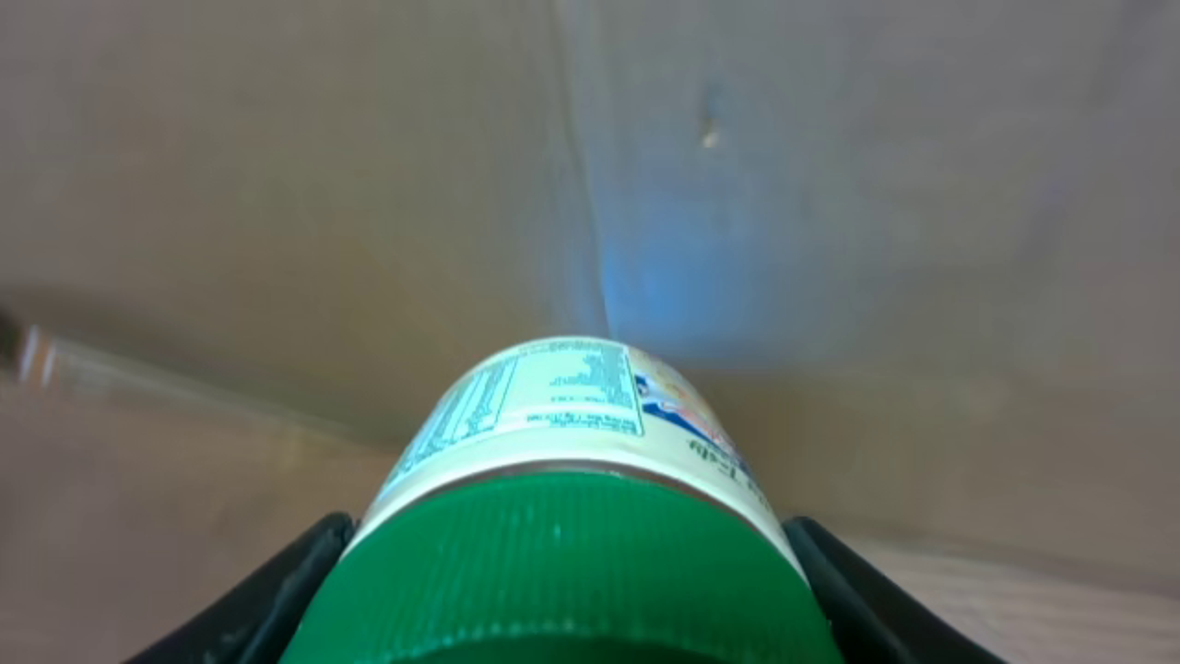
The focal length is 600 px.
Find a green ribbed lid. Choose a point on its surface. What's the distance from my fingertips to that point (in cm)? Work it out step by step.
Where the fingertips would meet: at (583, 548), depth: about 9.5 cm
Green ribbed lid: at (542, 565), depth: about 5.9 cm
Ahead = object depth - fingertip depth = 5.9 - 9.5 = -3.6 cm
Right of the fingertips: about -0.4 cm
Down from the fingertips: about -1.2 cm
Straight-line distance = sqrt(ahead^2 + right^2 + down^2) = sqrt((-3.6)^2 + (-0.4)^2 + (-1.2)^2) = 3.8 cm
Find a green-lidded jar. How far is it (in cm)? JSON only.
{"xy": [572, 541], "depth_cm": 6.2}
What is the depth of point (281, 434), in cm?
42.9
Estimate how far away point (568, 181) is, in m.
0.211
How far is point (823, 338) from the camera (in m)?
0.224
